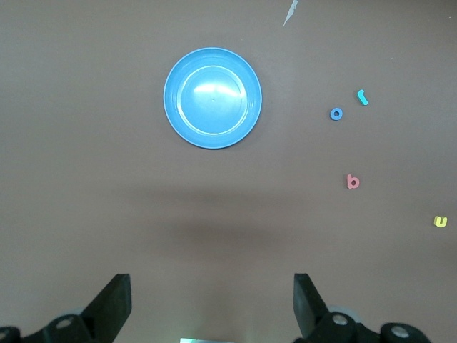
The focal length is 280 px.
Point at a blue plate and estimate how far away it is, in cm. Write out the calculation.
Position in the image: (211, 91)
Edge pixels: (212, 47), (212, 148)
Span in the image = 148 − 47 = 101 px
Actual span ≈ 19.8 cm
Distance from the camera = focal length × actual span ÷ span in the image = 280 × 19.8 ÷ 101 = 54.9 cm
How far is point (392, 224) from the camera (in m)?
0.623
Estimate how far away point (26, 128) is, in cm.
58.6
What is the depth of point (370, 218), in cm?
62.0
